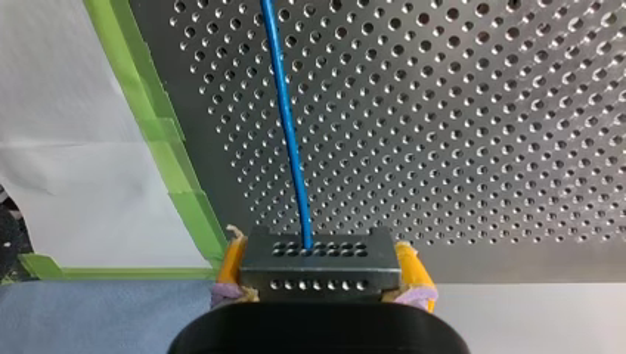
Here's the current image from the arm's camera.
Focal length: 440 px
distance camera to the spot at pixel (5,186) ... 56.8 centimetres
lens-to-spot at pixel (417,95) distance ... 35.8 centimetres
the spot at pixel (45,188) vs the spot at pixel (609,226) nearer camera ... the spot at pixel (609,226)
viewer distance to the spot at pixel (39,40) ... 39.6 centimetres
front-most of the spot at pixel (84,30), the spot at pixel (502,52) ... the spot at pixel (502,52)
the spot at pixel (84,30) to the spot at pixel (39,40) straight line ... 5.5 centimetres
measured distance the spot at pixel (5,186) to the spot at pixel (417,95) ... 52.6 centimetres
